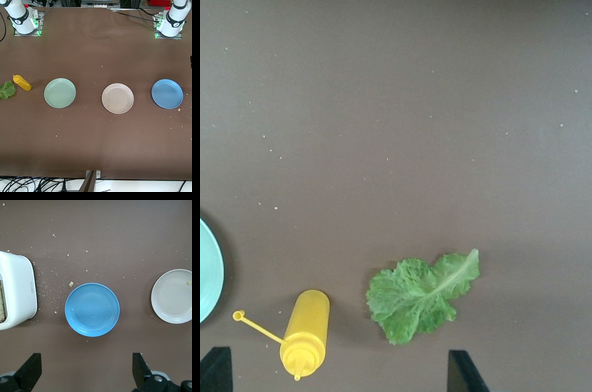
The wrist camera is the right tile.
forward gripper travel left to the green lettuce leaf at (422, 297): 33.1 cm.
forward reach from the gripper tips to the yellow squeeze bottle at (304, 331): 21.9 cm.
L/R offset from the fingertips to the green lettuce leaf at (422, 297): Right: 8.9 cm.
the yellow squeeze bottle at (304, 331) left or right of hand: Left.
